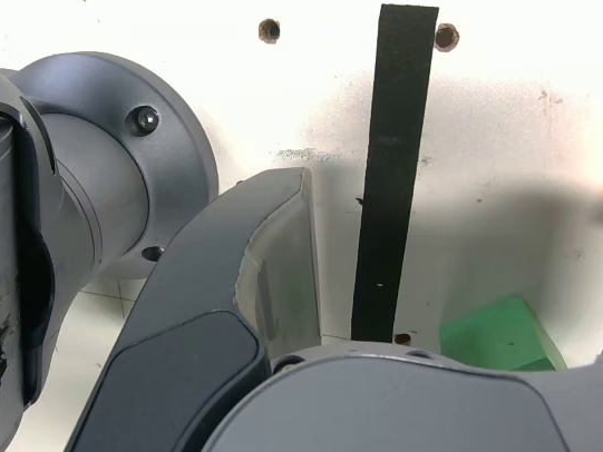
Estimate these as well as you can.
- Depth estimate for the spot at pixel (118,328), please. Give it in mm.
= 247
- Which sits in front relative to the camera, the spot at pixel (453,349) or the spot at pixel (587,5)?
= spot at pixel (587,5)
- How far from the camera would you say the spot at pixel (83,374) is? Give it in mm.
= 272
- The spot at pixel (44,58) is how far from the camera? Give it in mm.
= 174
